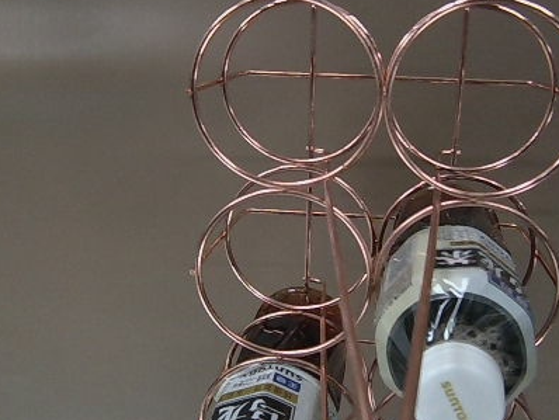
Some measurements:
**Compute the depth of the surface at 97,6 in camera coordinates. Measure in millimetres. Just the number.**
540

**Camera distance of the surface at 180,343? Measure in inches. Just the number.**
23.1

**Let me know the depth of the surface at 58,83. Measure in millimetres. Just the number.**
559

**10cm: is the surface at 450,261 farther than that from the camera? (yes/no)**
yes

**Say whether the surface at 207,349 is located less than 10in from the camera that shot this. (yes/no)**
no

